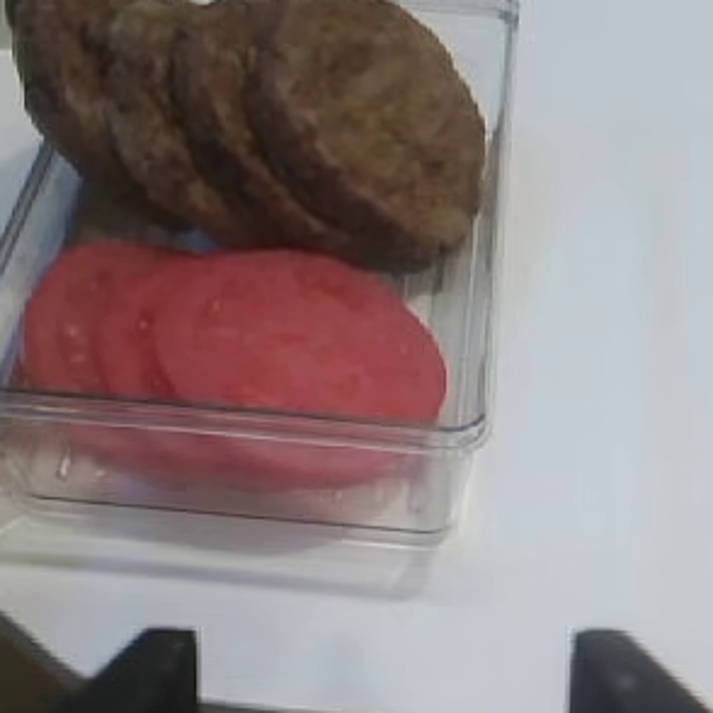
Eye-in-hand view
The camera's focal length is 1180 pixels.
Q: If the picture were mirrored top-to-bottom, would the red tomato disc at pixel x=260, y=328 then sit nearer the bottom edge than the brown patty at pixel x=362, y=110?
A. no
B. yes
A: A
Q: Scrolling through this picture from its lower end, which of the red tomato disc or the brown patty do you come across first?
A. the brown patty
B. the red tomato disc
A: B
